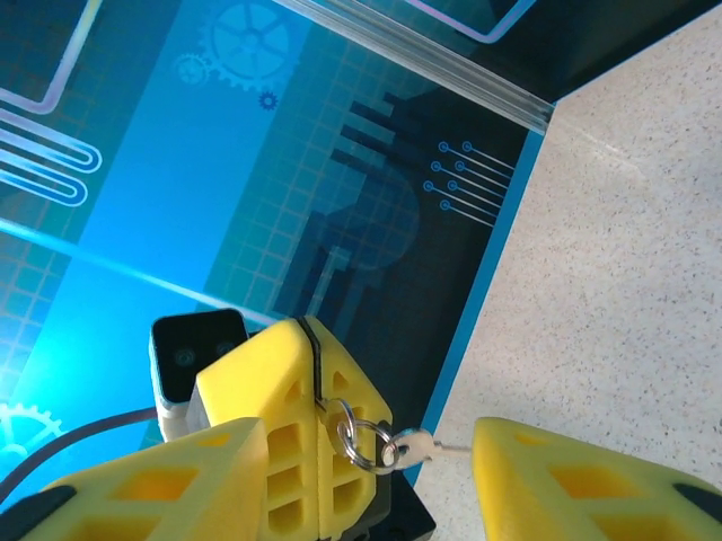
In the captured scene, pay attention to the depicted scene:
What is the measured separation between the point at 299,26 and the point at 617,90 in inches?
19.06

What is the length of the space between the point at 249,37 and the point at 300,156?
0.202 metres

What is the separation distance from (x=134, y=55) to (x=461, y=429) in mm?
732

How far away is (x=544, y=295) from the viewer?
54.3cm

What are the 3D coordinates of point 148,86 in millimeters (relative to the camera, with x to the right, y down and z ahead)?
(-328, -289, 669)

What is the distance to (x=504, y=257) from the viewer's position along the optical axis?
0.679m

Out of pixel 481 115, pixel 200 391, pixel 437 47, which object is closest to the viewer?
pixel 200 391

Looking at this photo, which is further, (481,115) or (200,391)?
(481,115)

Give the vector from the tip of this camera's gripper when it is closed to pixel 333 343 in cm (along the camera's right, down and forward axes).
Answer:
(-1.0, -1.5, 3.2)

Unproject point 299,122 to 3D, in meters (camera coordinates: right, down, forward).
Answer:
(-0.102, -0.247, 0.713)

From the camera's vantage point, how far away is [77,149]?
25.57 inches

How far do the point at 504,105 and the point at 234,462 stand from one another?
797mm

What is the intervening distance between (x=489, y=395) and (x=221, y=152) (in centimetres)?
53.3

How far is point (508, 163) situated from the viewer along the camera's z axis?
78.2 centimetres

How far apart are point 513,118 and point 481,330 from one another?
1.252 feet

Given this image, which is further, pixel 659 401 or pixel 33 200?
pixel 33 200

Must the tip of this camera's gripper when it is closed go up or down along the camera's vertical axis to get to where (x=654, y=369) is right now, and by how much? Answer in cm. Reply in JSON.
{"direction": "down", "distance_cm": 4.3}

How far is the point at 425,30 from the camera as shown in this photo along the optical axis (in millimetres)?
701

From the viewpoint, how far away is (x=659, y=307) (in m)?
0.377

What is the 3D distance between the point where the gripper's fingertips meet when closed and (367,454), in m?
0.039

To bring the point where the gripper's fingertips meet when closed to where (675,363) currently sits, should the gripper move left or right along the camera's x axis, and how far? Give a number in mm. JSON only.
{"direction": "right", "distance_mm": 244}

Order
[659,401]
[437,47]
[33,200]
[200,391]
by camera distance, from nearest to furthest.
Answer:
[200,391] → [659,401] → [33,200] → [437,47]

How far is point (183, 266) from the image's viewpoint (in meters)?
0.680

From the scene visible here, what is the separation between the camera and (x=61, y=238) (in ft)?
2.117

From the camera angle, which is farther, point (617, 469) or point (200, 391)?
point (200, 391)

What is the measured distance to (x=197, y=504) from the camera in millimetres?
61

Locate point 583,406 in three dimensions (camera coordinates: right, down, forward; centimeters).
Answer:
(20.9, 12.4, 41.5)
